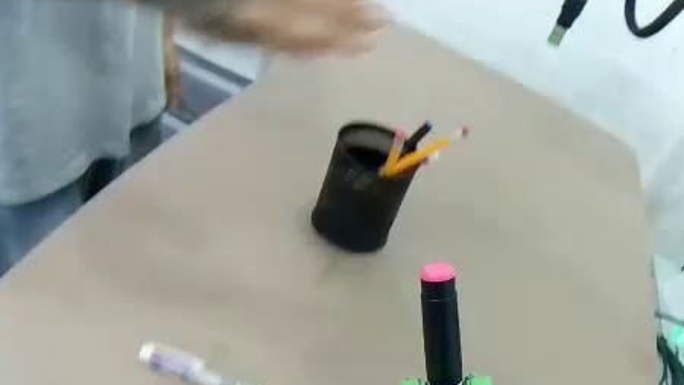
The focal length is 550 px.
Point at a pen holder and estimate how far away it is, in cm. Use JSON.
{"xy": [364, 187], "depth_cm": 48.0}
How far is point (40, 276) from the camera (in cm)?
36.8
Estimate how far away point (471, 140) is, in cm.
77.3
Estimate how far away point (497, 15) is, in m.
1.81
